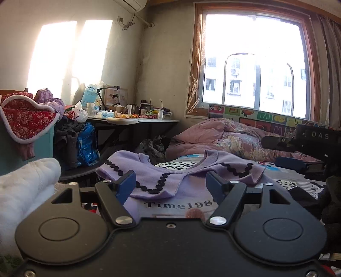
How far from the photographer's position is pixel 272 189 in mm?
77

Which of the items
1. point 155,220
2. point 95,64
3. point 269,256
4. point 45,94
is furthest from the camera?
point 95,64

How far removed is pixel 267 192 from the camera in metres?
0.075

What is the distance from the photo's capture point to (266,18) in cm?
131.0

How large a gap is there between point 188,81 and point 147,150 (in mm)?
912

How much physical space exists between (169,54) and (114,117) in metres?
1.281

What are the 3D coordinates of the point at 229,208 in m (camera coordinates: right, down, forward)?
(0.028, 0.034, 0.066)

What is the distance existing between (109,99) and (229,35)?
158.7 centimetres

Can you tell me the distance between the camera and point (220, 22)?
1564mm

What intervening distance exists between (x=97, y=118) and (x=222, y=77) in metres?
1.367

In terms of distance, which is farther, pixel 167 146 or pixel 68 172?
pixel 167 146

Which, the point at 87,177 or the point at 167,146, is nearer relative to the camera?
the point at 87,177

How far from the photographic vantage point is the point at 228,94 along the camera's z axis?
164.0 centimetres

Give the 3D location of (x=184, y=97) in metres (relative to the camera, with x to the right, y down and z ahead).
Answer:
(0.151, -0.457, 1.799)

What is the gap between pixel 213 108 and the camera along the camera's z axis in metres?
1.621

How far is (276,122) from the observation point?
4.512 feet

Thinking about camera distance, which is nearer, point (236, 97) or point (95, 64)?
point (95, 64)

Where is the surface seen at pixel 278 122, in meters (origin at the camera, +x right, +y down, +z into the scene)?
(1.100, -0.150, 1.363)

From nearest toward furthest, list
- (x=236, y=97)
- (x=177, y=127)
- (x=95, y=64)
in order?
1. (x=95, y=64)
2. (x=236, y=97)
3. (x=177, y=127)

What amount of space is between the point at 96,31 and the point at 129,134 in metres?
1.338

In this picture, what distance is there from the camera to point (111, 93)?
1548 millimetres

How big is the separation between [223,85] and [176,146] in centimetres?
86.7

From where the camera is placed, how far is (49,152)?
64.6cm
